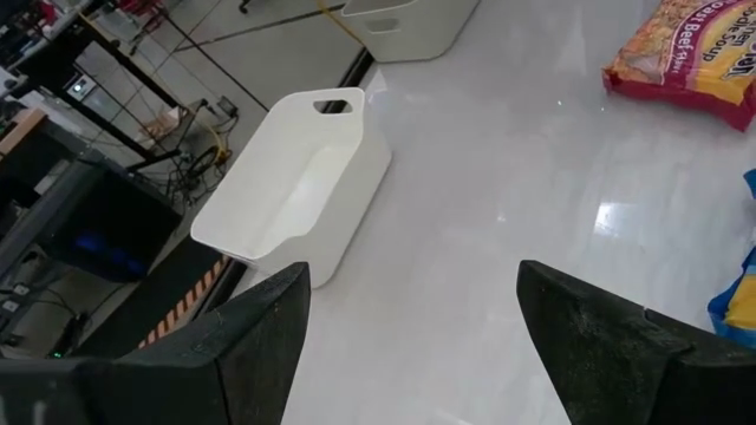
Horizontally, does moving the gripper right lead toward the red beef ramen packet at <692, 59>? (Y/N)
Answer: Y
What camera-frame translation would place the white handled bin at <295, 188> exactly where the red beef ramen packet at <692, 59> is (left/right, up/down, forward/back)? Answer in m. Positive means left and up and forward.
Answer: -0.330, +0.081, -0.184
